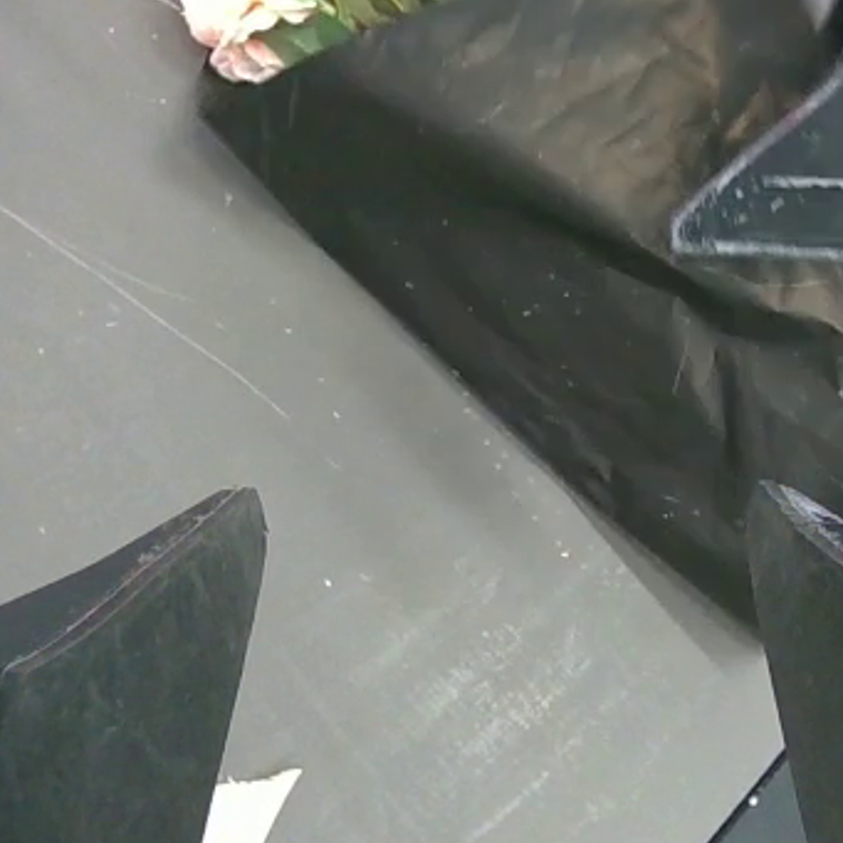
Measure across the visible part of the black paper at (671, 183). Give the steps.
Physical size ≈ 21.6 cm
Edges: (473, 390), (815, 33)
Size in the image = √((815 - 473)² + (390 - 33)²) = 494 px
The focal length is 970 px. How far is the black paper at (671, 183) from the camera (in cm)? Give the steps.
Depth = focal length × physical size / size in the image = 970 × 21.6 / 494 = 42.4 cm
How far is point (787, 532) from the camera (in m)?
0.13
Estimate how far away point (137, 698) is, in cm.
10.1
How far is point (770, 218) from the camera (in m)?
0.32
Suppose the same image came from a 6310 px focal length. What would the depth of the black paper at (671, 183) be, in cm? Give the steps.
Depth = focal length × physical size / size in the image = 6310 × 21.6 / 494 = 275.9 cm
